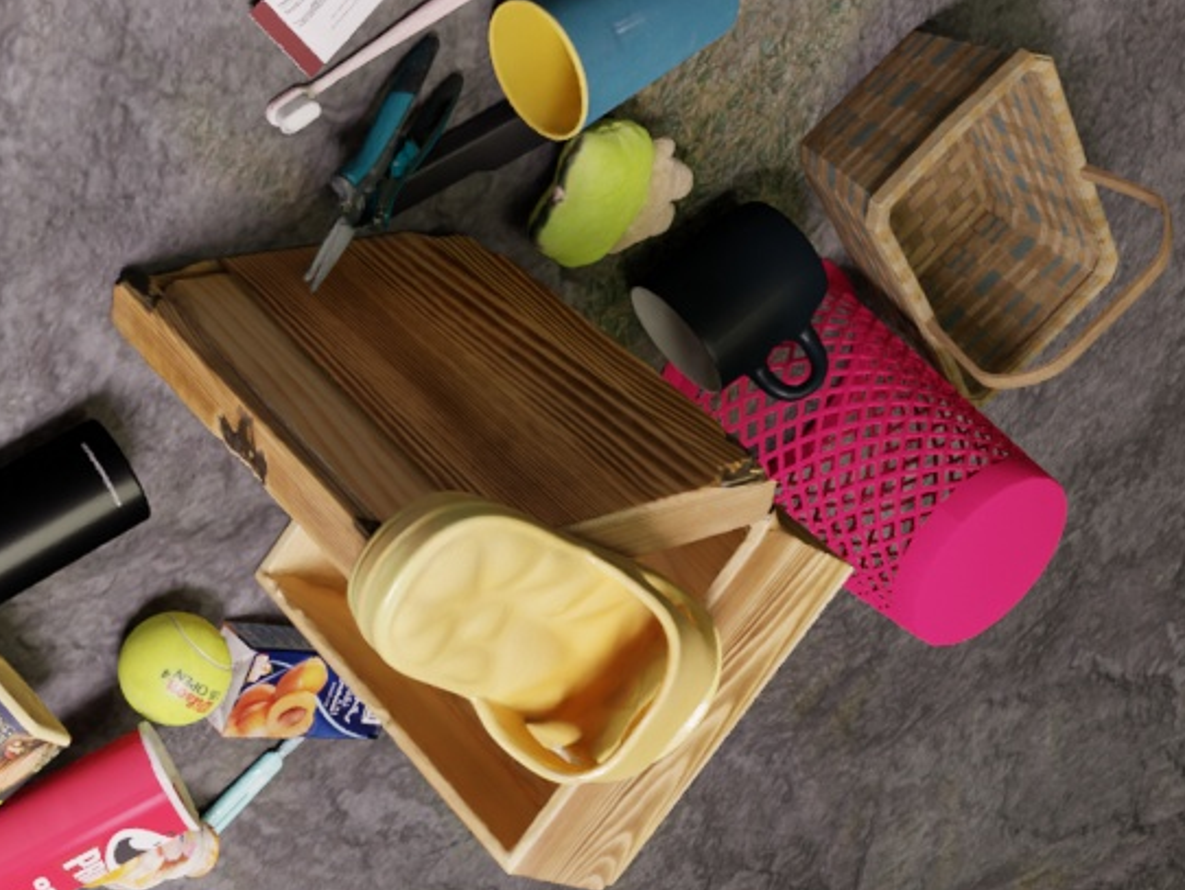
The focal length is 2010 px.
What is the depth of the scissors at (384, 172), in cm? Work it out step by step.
Edges: (439, 41), (306, 281)
Physical size parallel to the image plane ≈ 14.3 cm
Size in pixels = √((439 − 306)² + (281 − 41)²) = 274 px
Depth = focal length × physical size ÷ size in pixels = 2010 × 14.3 ÷ 274 = 104.9 cm
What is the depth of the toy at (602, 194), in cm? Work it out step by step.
Edges: (637, 123), (566, 268)
Physical size parallel to the image plane ≈ 9.3 cm
Size in pixels = √((637 − 566)² + (268 − 123)²) = 161 px
Depth = focal length × physical size ÷ size in pixels = 2010 × 9.3 ÷ 161 = 116.1 cm
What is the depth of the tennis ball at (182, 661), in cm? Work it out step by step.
Edges: (116, 668), (233, 668)
Physical size parallel to the image plane ≈ 6.7 cm
Size in pixels = 233 − 116 = 117 px
Depth = focal length × physical size ÷ size in pixels = 2010 × 6.7 ÷ 117 = 115.1 cm
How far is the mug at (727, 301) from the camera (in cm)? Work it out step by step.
Edges: (725, 203), (725, 388)
Physical size parallel to the image plane ≈ 11.4 cm
Size in pixels = 388 − 203 = 185 px
Depth = focal length × physical size ÷ size in pixels = 2010 × 11.4 ÷ 185 = 123.9 cm
